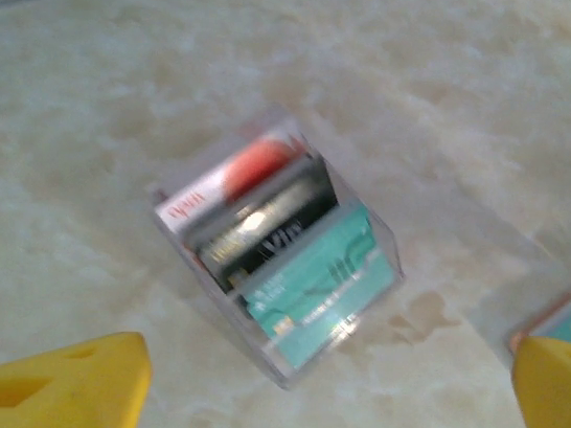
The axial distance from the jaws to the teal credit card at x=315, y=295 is 0.122 m.
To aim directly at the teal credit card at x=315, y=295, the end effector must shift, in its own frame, down.
